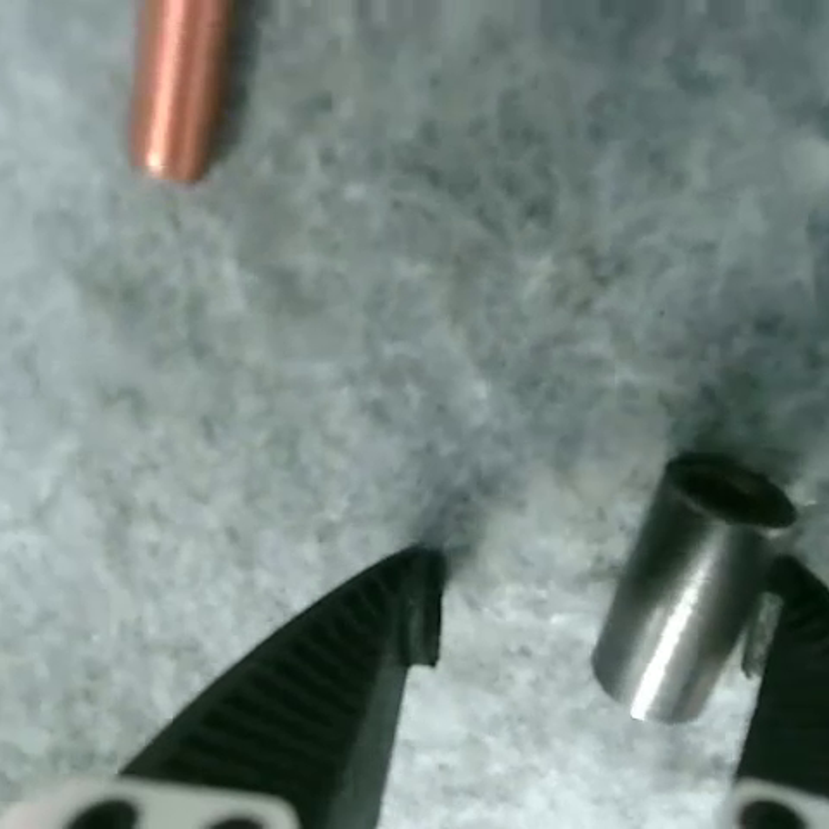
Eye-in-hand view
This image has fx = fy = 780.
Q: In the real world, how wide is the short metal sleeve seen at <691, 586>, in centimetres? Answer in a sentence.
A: The span of the short metal sleeve seen at <691, 586> from edge to edge is 1.8cm.
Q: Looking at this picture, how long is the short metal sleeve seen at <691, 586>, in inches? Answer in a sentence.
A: The physical length of the short metal sleeve seen at <691, 586> comes to roughly 1.4in.
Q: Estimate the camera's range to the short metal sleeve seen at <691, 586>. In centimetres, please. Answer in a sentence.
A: Measured from the camera, the short metal sleeve seen at <691, 586> is 9.7cm away.
